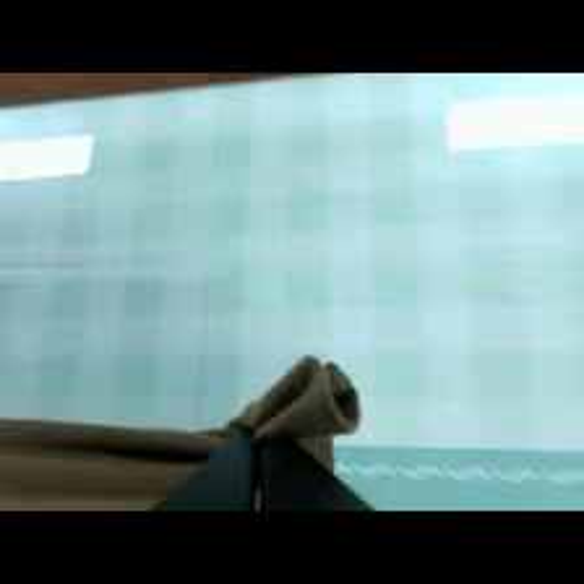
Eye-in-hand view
Question: please estimate depth for pixel column 473, row 316
Use a full sentence.
Answer: Seen from the camera, pixel column 473, row 316 lies at a depth of 50.9 centimeters.

Question: Tell me the distance from the viewpoint to pixel column 149, row 282. Use a full sentence.
Answer: Measured from the camera, pixel column 149, row 282 is 58.6 centimeters away.

Question: Pixel column 535, row 241 — depth? Use a full sentence.
Answer: The distance from the camera to pixel column 535, row 241 comes out to 52.0 centimeters.

Question: What is the distance between the camera and pixel column 37, row 379? Use a full sentence.
Answer: In this image, the depth of pixel column 37, row 379 is roughly 57.7 centimeters.

Question: Could you estimate how far pixel column 494, row 194 is from the camera? Use a full sentence.
Answer: By my estimate, pixel column 494, row 194 is 54.1 centimeters from the camera.

